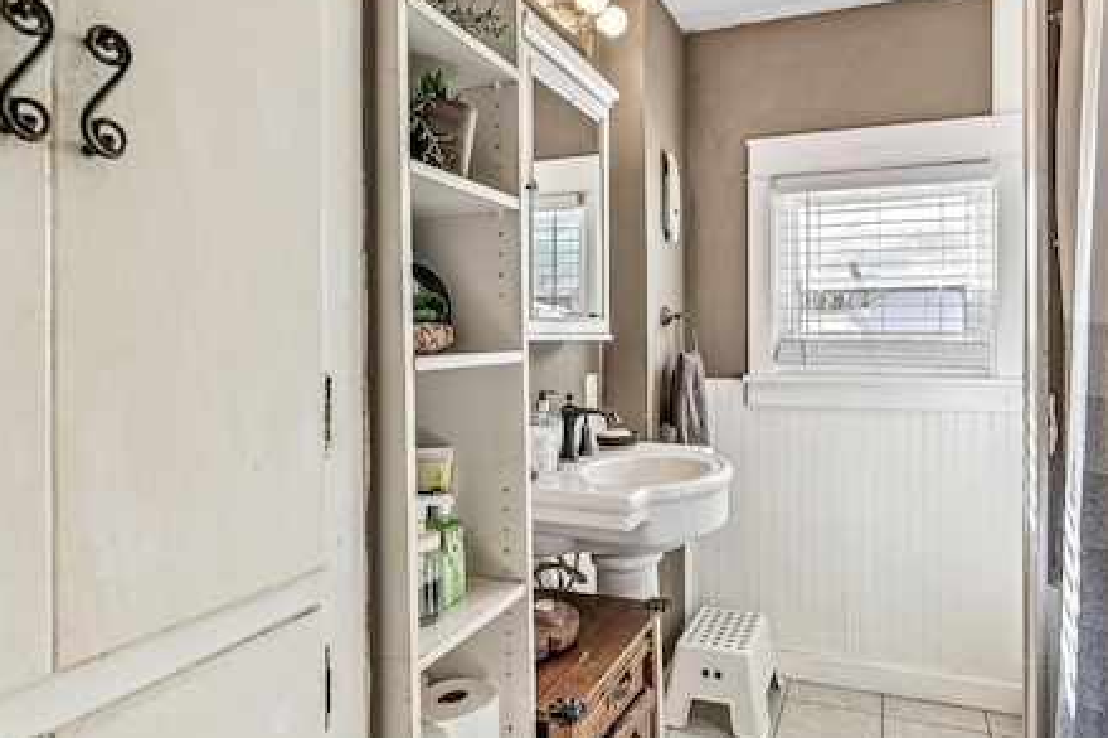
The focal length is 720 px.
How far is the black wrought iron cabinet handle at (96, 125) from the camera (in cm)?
50.9
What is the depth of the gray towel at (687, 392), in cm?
246.5
